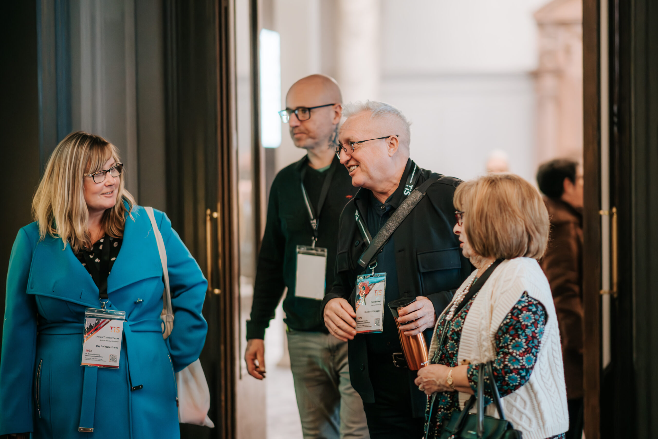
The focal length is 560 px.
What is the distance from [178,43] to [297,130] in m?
1.06

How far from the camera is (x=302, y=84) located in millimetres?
2486

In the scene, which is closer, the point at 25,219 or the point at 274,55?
the point at 25,219

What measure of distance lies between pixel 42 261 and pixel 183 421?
2.46 feet

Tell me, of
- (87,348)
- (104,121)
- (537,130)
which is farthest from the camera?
(537,130)

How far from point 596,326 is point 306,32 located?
4.11 meters

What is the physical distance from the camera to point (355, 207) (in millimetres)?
2027

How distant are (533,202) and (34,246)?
1.56m

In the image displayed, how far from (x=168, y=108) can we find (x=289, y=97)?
889 millimetres

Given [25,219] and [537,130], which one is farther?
[537,130]

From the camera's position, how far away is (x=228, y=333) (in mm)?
3020

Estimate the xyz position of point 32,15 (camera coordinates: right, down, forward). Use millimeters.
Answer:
(-1302, -897, 2438)

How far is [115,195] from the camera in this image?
1906mm

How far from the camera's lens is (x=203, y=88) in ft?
9.84

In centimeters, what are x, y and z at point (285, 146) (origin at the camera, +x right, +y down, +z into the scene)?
(-39, -66, 505)

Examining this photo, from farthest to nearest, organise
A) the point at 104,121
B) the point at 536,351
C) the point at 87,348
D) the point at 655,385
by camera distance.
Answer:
the point at 104,121 → the point at 655,385 → the point at 87,348 → the point at 536,351

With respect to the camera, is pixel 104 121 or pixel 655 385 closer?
pixel 655 385

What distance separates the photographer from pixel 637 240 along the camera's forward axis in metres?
2.31

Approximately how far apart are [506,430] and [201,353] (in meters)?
2.08

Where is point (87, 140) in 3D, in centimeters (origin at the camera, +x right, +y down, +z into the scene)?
(-81, -27, 187)

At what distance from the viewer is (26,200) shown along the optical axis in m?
2.46

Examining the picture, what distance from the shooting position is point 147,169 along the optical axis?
3000mm

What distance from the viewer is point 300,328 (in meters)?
2.42
